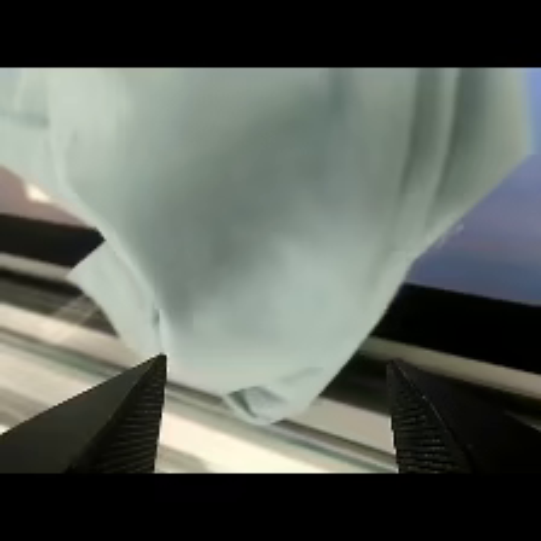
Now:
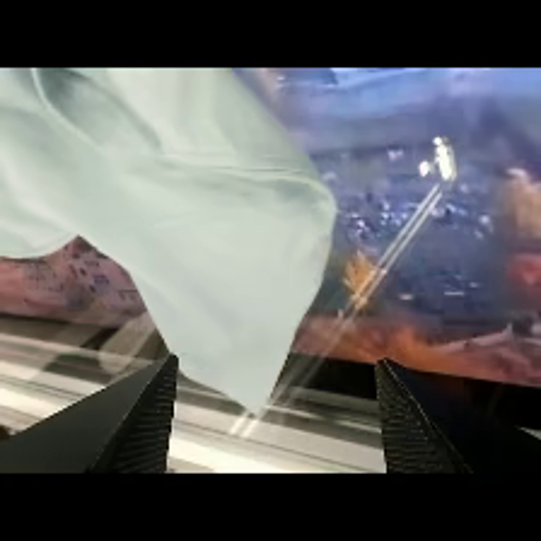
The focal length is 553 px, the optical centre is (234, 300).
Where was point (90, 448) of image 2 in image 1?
on the gripper
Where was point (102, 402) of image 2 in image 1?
on the gripper
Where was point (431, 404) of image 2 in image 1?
on the gripper
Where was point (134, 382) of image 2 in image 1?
on the gripper
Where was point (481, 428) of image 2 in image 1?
on the gripper
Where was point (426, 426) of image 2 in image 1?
on the gripper
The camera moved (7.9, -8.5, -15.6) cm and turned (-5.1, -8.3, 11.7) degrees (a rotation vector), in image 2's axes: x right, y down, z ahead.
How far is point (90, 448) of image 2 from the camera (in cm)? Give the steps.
In image 1: it moves with the camera, so can't triangulate
Estimated depth ≈ 12.2 cm
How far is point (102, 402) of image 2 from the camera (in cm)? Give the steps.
In image 1: it moves with the camera, so can't triangulate
Estimated depth ≈ 13.6 cm
